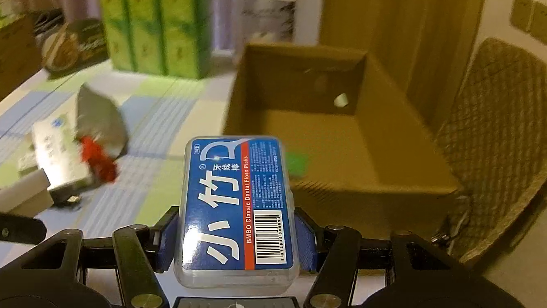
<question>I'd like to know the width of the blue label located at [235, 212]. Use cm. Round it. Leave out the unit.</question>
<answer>4</answer>
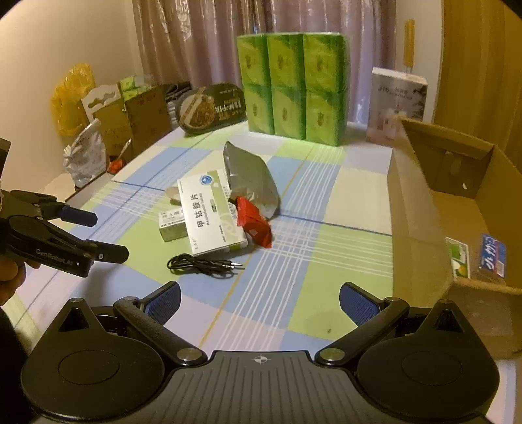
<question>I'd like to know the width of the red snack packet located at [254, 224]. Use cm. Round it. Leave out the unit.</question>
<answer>3</answer>
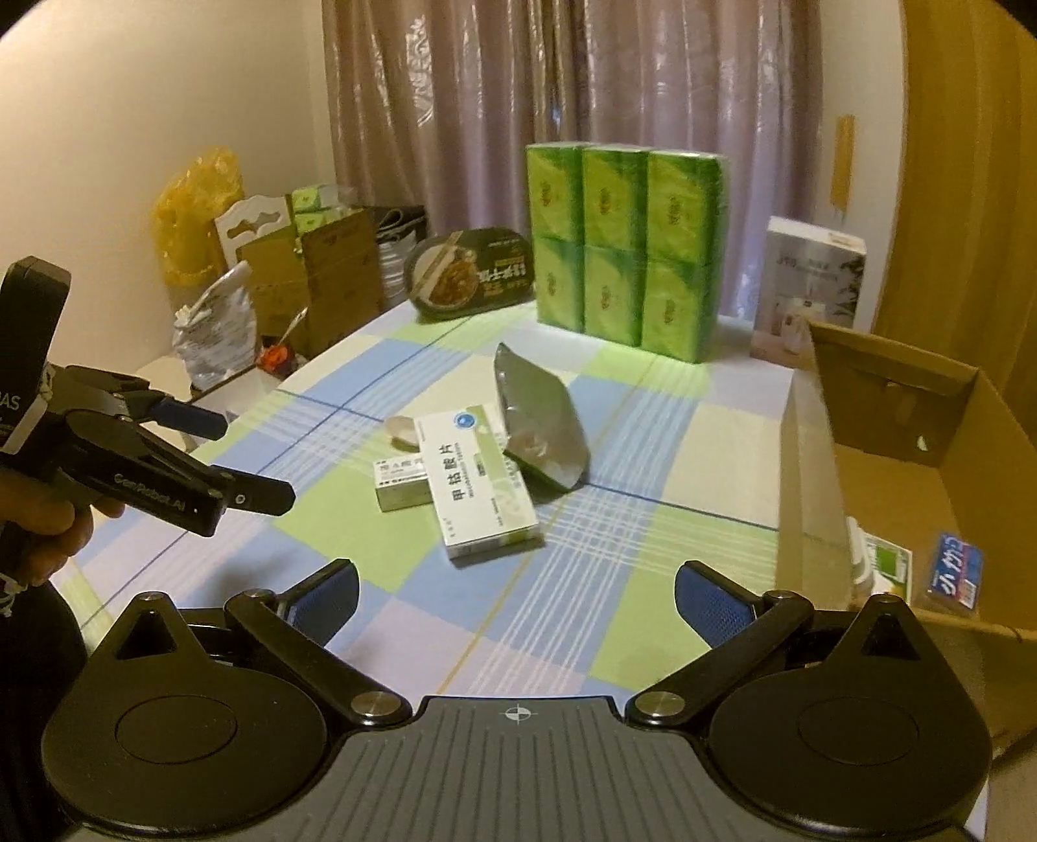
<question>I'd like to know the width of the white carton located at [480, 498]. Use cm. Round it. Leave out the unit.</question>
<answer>7</answer>
